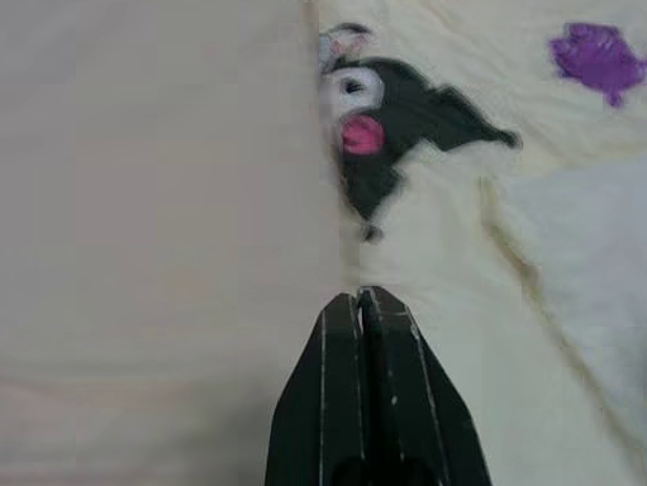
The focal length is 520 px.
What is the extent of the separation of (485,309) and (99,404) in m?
0.301

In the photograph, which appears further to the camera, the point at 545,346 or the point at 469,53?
the point at 469,53

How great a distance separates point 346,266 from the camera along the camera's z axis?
1.463 feet

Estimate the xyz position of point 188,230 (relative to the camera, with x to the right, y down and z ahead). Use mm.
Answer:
(-121, -11, 462)

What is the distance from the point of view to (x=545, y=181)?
44.6 cm

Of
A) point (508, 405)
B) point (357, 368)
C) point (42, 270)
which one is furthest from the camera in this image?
point (42, 270)

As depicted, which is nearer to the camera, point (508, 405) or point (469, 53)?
point (508, 405)

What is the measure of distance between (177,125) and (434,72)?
0.859ft

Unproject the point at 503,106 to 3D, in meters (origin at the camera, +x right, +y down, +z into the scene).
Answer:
(0.173, -0.131, 0.485)

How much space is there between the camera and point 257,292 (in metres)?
0.436

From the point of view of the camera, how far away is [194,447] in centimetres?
38.2

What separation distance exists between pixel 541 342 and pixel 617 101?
28.2cm

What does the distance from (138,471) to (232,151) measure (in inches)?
11.38

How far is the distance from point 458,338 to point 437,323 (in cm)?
1.8

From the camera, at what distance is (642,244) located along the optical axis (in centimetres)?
40.6

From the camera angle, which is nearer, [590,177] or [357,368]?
[357,368]

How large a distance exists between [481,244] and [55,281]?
1.179ft

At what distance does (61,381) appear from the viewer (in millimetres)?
400

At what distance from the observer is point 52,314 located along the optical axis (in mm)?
424

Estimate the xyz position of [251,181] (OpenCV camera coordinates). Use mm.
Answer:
(-68, -59, 486)

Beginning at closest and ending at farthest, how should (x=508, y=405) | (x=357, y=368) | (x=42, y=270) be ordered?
(x=357, y=368)
(x=508, y=405)
(x=42, y=270)

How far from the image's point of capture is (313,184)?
19.09 inches

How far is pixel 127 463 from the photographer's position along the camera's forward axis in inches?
14.74
